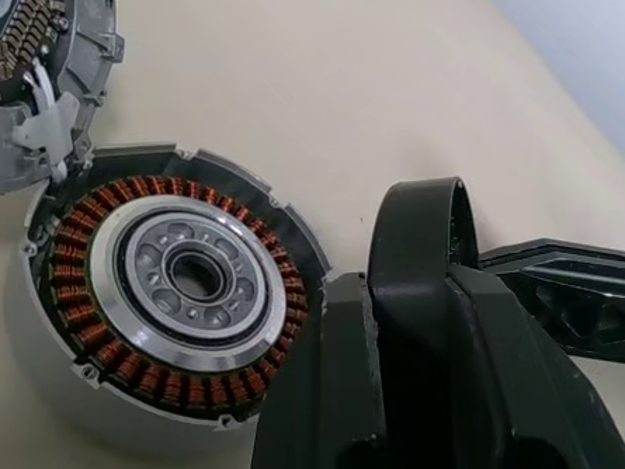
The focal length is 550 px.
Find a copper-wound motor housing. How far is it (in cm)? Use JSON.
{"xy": [165, 282], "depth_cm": 14.7}
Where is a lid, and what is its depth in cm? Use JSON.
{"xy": [6, 44], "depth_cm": 12.2}
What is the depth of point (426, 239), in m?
0.102
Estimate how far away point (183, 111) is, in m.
0.220
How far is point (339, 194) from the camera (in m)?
0.249
